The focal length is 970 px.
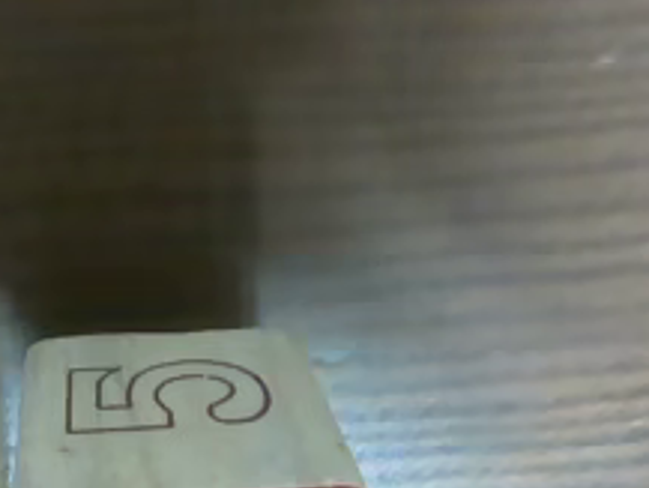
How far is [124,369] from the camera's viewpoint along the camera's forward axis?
0.327ft

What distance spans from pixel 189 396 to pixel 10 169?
4.3 centimetres

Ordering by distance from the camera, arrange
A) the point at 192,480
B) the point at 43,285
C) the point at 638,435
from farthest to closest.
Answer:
the point at 638,435 > the point at 43,285 > the point at 192,480

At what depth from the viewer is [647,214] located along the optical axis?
14.1 cm

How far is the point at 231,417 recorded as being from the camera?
91mm

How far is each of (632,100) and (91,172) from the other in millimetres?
72

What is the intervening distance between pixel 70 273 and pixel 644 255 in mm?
79

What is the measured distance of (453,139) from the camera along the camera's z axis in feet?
0.432

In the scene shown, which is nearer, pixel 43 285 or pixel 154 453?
pixel 154 453

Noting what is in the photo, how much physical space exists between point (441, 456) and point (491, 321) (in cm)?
2.0

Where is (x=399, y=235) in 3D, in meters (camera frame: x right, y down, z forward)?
(0.009, -0.001, 0.133)

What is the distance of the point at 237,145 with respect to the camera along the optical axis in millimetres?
125

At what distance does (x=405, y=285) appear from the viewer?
0.135 m

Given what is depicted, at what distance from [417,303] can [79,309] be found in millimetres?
45

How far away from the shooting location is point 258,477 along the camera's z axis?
8.2 cm

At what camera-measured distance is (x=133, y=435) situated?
0.287 feet

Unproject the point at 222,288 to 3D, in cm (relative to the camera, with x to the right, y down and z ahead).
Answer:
(-1.4, 0.6, 12.8)

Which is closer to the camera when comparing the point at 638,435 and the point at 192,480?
the point at 192,480

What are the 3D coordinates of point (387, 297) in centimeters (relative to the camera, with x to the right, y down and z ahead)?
(0.8, 0.7, 13.4)

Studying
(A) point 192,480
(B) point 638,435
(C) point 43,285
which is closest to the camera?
(A) point 192,480

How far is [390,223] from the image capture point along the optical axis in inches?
5.20

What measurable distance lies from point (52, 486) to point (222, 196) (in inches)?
2.14
